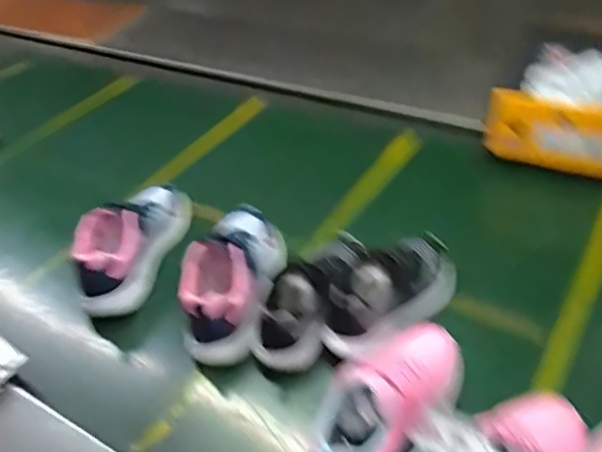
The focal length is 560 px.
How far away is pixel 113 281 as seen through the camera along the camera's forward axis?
756 mm

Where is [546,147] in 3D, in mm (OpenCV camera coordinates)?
(386, -124, 887)

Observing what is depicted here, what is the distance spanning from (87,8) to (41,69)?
0.485 meters

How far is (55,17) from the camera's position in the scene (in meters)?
1.721

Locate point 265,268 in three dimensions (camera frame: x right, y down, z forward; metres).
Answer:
(-0.048, 0.058, 0.771)

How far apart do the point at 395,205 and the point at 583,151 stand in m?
0.296

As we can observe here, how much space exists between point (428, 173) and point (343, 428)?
52.0 cm

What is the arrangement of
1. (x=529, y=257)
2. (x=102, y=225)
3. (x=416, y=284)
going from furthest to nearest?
1. (x=529, y=257)
2. (x=102, y=225)
3. (x=416, y=284)

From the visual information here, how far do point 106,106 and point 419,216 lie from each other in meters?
0.735

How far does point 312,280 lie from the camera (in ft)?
2.261

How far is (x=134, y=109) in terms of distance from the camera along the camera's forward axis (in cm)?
123.6

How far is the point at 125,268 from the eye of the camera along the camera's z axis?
29.66 inches

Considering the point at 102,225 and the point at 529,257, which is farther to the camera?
the point at 529,257

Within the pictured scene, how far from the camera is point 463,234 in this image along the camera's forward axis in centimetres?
90.9

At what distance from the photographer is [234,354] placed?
0.692 metres

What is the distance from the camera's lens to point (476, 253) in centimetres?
89.4

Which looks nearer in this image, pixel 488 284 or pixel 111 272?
pixel 111 272

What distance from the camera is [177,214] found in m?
0.895

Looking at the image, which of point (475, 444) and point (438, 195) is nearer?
point (475, 444)

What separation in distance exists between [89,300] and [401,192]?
51.6 centimetres

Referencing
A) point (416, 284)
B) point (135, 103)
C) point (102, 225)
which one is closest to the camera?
point (416, 284)

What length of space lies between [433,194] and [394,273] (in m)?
0.323

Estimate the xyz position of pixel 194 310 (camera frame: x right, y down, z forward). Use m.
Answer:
(-0.122, 0.098, 0.652)
